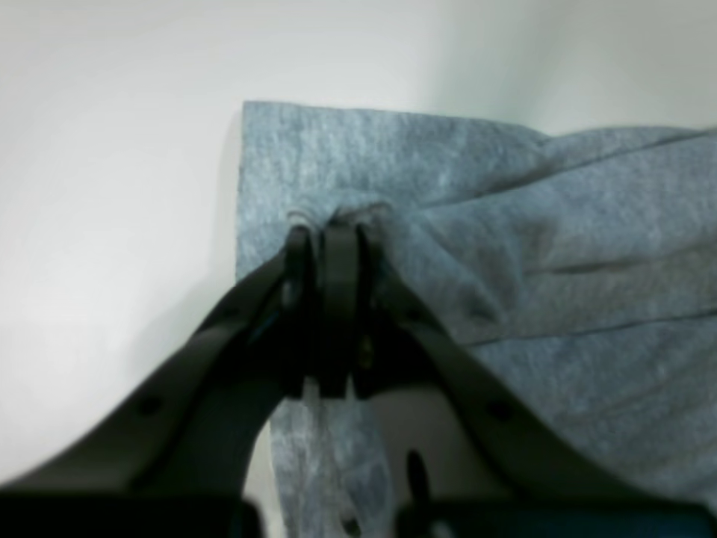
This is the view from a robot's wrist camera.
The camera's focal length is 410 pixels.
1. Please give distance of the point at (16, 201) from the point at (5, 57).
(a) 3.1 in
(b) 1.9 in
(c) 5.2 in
b
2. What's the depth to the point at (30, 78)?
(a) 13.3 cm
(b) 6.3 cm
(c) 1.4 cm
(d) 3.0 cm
a
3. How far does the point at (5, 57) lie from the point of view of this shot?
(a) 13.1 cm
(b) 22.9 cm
a
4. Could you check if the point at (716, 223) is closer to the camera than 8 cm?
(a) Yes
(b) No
b
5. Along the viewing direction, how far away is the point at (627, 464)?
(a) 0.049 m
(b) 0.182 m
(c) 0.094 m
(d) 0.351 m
b
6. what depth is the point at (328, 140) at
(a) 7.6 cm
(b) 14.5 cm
b
